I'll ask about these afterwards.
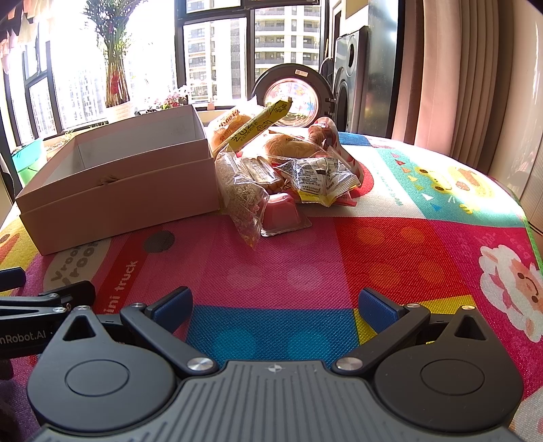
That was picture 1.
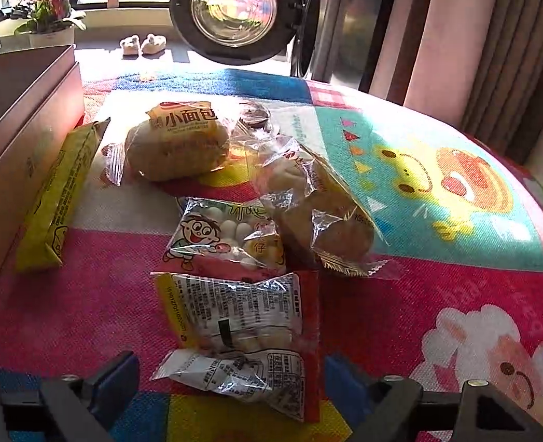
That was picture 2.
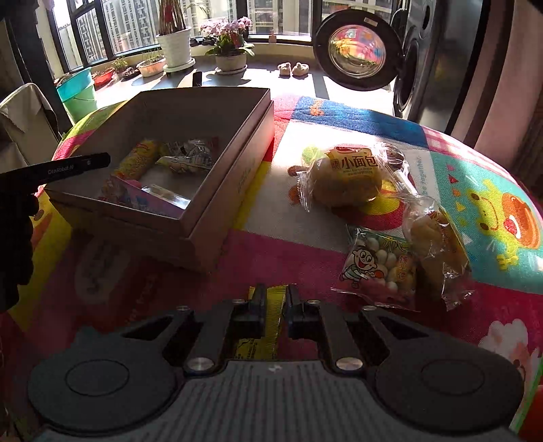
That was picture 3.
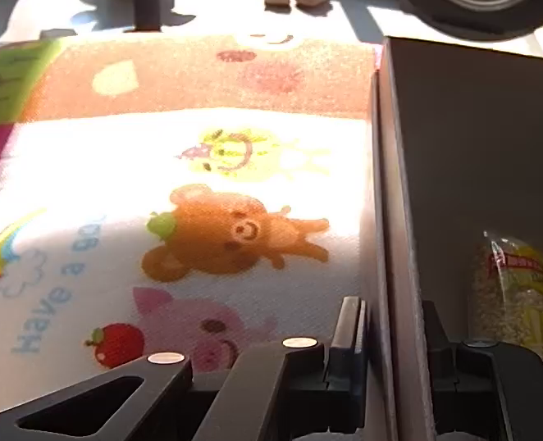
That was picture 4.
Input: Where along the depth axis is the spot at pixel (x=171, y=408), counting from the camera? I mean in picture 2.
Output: From the lens, the spot at pixel (x=171, y=408) is about 5.9 in away.
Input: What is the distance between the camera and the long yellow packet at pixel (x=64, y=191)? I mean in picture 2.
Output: Along the camera's viewing axis, the long yellow packet at pixel (x=64, y=191) is 8.0 in out.
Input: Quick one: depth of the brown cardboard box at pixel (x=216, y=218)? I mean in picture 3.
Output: The z-distance from the camera to the brown cardboard box at pixel (x=216, y=218) is 7.5 in.
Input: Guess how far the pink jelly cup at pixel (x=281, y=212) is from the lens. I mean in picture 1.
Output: The camera sees the pink jelly cup at pixel (x=281, y=212) at a depth of 7.9 in.
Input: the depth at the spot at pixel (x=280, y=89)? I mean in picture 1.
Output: The spot at pixel (x=280, y=89) sits 53.8 in from the camera.
